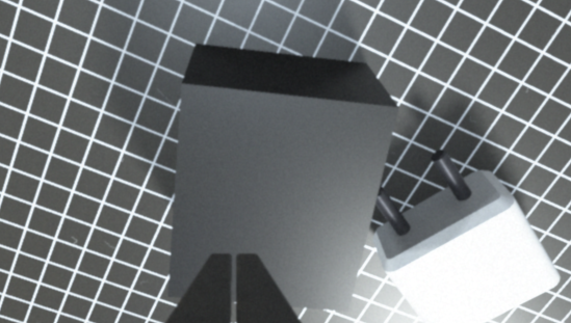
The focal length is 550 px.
the plug located at [462, 251] depth: 14.8 cm.
farther item, the block located at [279, 168] vs the surface at [42, 72]: The surface at [42, 72].
deeper object, the surface at [385, 232] vs the surface at [208, 38]: The surface at [385, 232].
line length the block located at [279, 168] to the plug located at [462, 251]: 6.1 cm.
the surface at [109, 129] distance from lens: 14.9 cm.
viewer distance to the surface at [121, 111]: 14.7 cm.
distance from camera to the surface at [432, 83]: 14.9 cm.
